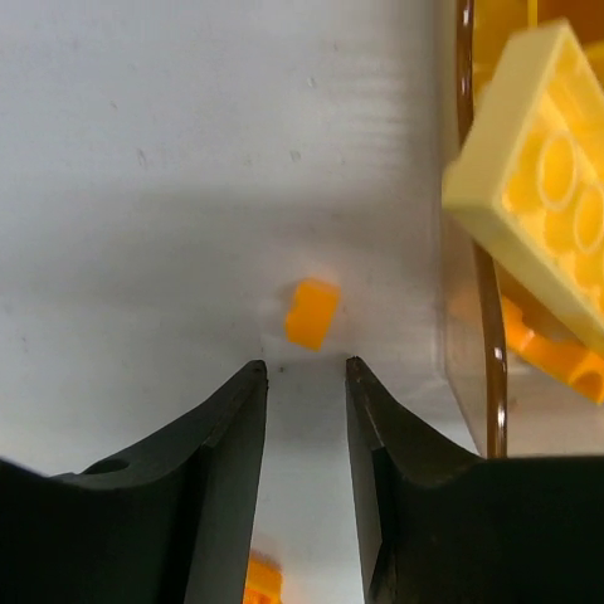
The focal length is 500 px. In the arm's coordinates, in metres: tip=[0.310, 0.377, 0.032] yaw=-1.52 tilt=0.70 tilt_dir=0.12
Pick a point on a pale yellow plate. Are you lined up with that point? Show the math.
Pale yellow plate: pixel (560, 164)
Spot straight below the gripper: (306, 367)
Error right in the picture ≈ 0.050 m
Error up in the picture ≈ 0.053 m
Picture right, in the arm's axes = (cos(yaw), sin(yaw)) = (cos(-1.52), sin(-1.52)) = (0.051, -0.999)
Picture up, in the arm's axes = (-sin(yaw), cos(yaw)) = (0.999, 0.051)
Move = error right × picture right + error up × picture up = 0.050 × (0.051, -0.999) + 0.053 × (0.999, 0.051) = (0.055, -0.047) m
New position = tip + move = (0.310, 0.377) + (0.055, -0.047) = (0.365, 0.330) m
Distance to move = √(0.055² + (-0.047)²) = 0.072 m
Lined up (within 0.02 m)? 0.072 ≥ 0.02, so no
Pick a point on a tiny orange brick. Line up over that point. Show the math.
Tiny orange brick: pixel (312, 311)
Spot straight below the gripper: (306, 367)
Error right in the picture ≈ 0.003 m
Error up in the picture ≈ 0.018 m
Picture right, in the arm's axes = (cos(yaw), sin(yaw)) = (cos(-1.52), sin(-1.52)) = (0.051, -0.999)
Picture up, in the arm's axes = (-sin(yaw), cos(yaw)) = (0.999, 0.051)
Move = error right × picture right + error up × picture up = 0.003 × (0.051, -0.999) + 0.018 × (0.999, 0.051) = (0.018, -0.002) m
New position = tip + move = (0.310, 0.377) + (0.018, -0.002) = (0.328, 0.375) m
Distance to move = √(0.018² + (-0.002)²) = 0.018 m
Lined up already (within 0.02 m)? 0.018 < 0.02, so yes
